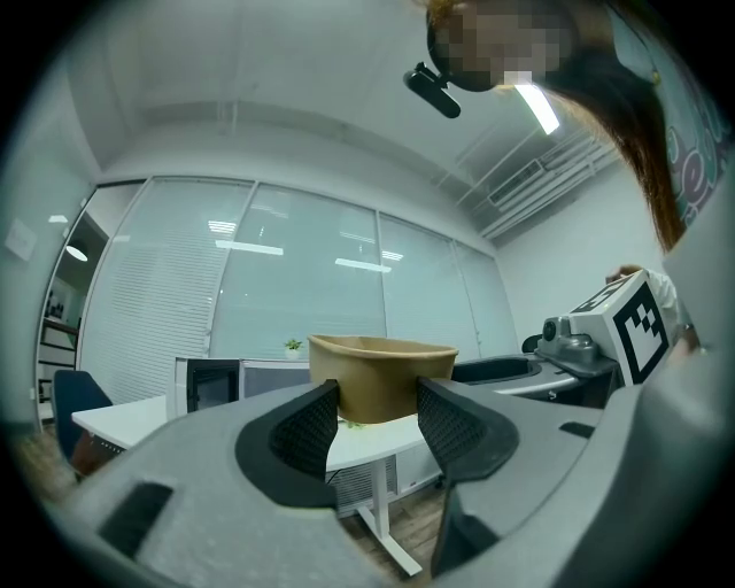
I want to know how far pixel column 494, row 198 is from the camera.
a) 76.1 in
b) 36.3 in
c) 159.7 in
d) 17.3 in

a

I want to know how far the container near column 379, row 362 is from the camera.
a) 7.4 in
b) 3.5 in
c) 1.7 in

b

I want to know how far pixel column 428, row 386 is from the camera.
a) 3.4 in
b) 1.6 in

a

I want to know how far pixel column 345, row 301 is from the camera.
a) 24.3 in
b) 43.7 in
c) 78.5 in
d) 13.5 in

b

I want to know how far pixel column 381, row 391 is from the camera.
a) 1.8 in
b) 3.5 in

b

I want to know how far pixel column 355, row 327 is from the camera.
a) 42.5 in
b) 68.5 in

a

